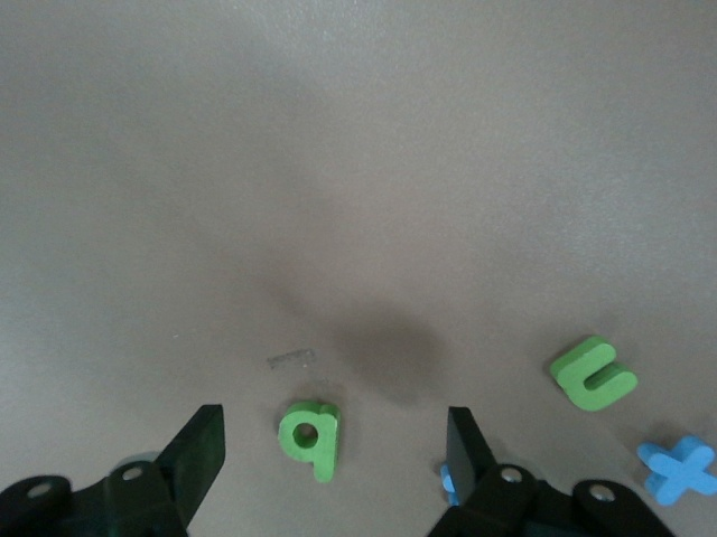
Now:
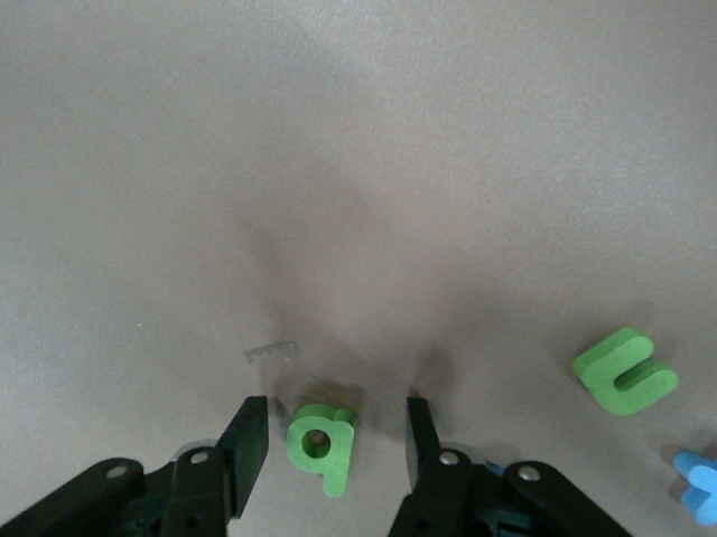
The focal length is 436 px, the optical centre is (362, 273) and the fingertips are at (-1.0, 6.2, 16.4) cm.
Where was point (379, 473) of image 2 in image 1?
[364, 460]
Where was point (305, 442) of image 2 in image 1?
[296, 434]
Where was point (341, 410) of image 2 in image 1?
[326, 405]
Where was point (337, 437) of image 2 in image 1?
[323, 429]
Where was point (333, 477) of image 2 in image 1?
[322, 464]
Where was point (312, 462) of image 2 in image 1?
[302, 452]
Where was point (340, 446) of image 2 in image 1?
[326, 437]
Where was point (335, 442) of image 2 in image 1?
[322, 433]
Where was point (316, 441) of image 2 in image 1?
[306, 433]
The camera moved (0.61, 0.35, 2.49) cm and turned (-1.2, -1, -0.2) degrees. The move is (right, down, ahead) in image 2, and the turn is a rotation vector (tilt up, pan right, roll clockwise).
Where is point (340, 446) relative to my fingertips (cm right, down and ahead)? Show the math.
Match in image 1: (326, 437)
Lens distortion: too large to triangulate
Depth by eye ~ 15.1 cm
Right of the camera = (x - centre x) * depth / focal length = (340 - 362) * 15.1 / 436 = -0.8 cm
Down from the camera = (y - centre y) * depth / focal length = (446 - 273) * 15.1 / 436 = 6.0 cm
From the fingertips = (right, down, depth) - fingertips = (-0.8, 6.0, 15.1) - (-1.0, 6.2, 16.4) = (0.2, -0.2, -1.3) cm
Would closing now pinch that exact spot? yes
